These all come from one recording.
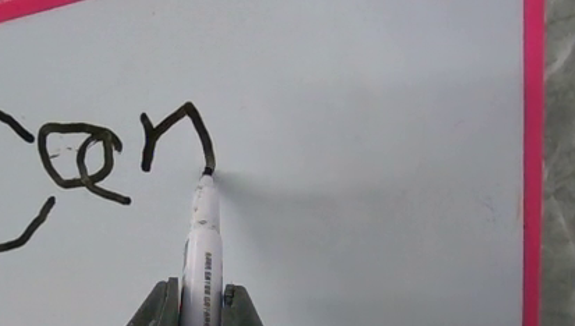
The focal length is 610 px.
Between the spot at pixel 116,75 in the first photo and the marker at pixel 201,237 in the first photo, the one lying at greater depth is the spot at pixel 116,75 in the first photo.
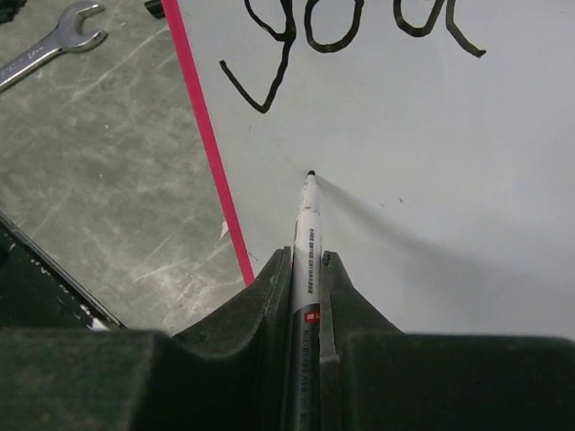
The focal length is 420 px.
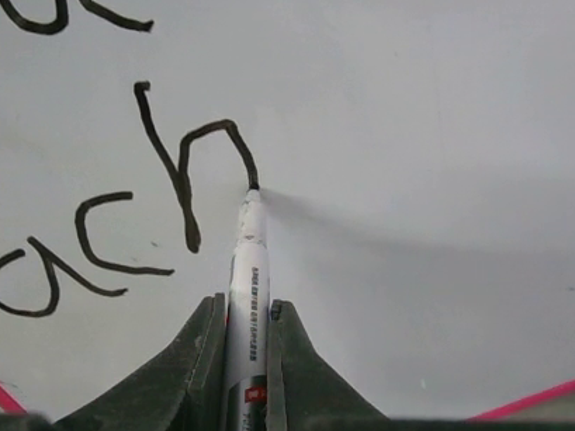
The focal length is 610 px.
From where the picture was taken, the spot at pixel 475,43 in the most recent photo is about 0.178 m away.
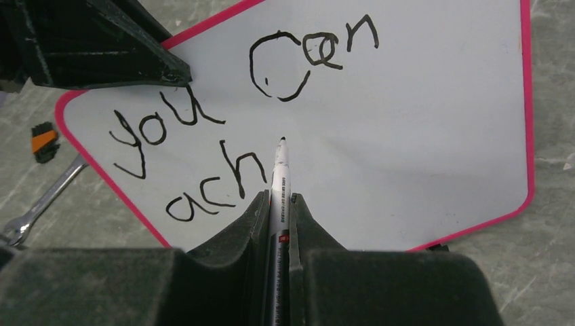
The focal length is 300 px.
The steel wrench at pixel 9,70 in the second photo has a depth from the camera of 0.418 m.
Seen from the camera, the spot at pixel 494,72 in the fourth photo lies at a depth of 0.222 m.
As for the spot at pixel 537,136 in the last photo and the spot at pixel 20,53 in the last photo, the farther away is the spot at pixel 537,136 in the last photo.
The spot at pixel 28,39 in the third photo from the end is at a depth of 0.424 m.
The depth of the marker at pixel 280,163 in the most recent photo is 0.163 m.
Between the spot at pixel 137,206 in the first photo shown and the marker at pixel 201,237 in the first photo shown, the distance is 0.052 m.
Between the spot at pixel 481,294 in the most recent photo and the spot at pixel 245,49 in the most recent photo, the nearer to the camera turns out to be the spot at pixel 481,294 in the most recent photo.
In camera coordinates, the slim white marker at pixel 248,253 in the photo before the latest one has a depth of 0.157 m.
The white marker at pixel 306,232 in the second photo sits 0.151 m from the camera.
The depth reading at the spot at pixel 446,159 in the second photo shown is 0.174 m.
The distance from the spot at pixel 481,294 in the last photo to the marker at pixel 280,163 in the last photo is 0.135 m.
